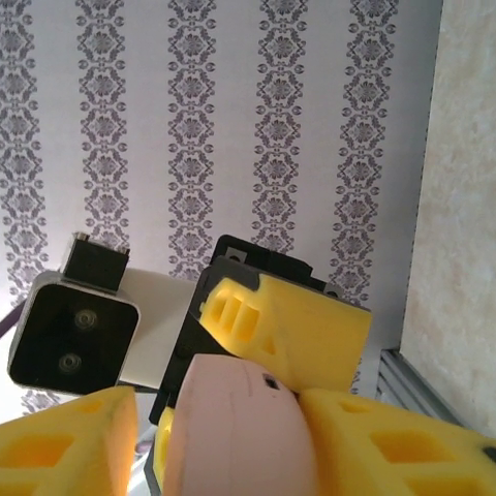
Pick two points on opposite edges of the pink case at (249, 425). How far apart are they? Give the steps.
Physical size: about 2.5 cm
Endpoints: (173, 425), (306, 425)
Size in pixels = 306 - 173 = 133 px
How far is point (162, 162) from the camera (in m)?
0.645
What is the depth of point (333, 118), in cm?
63.1
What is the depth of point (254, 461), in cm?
6.6
